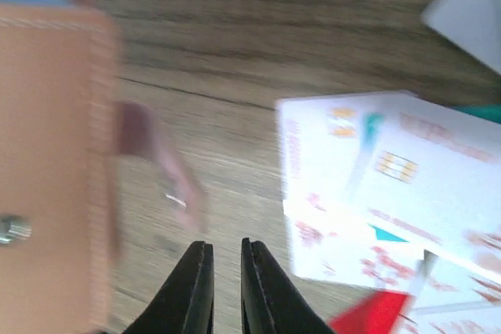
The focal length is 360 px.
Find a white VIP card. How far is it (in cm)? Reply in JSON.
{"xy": [438, 186], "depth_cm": 13.3}
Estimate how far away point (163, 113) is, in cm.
18.4
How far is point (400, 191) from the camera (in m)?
0.140
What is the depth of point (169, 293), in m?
0.065
